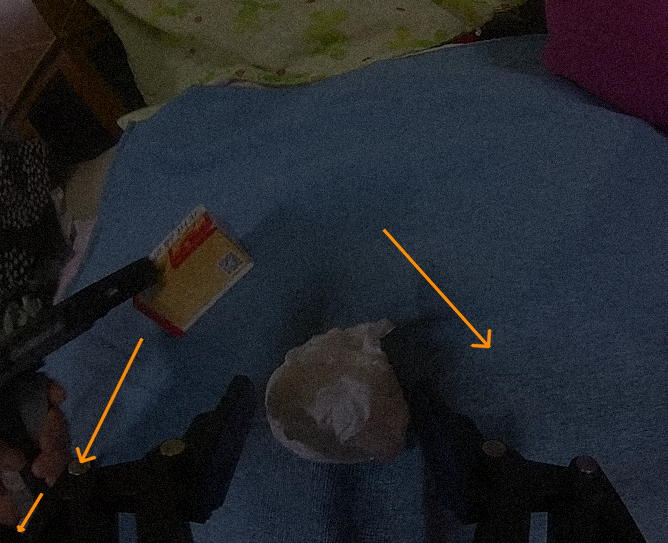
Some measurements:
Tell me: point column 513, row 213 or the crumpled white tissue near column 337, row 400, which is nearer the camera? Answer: crumpled white tissue near column 337, row 400
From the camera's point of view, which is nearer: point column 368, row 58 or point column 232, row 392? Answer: point column 232, row 392
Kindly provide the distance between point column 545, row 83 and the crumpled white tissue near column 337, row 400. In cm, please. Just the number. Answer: 35.6
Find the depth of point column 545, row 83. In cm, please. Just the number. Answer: 25.6
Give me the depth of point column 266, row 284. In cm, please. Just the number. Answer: 21.9
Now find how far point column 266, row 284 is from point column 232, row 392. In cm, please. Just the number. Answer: 12.2
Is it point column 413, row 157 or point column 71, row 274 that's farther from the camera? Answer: point column 71, row 274
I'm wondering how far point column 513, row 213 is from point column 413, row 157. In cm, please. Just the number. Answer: 9.6
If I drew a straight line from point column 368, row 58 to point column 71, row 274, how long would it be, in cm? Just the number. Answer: 66.2
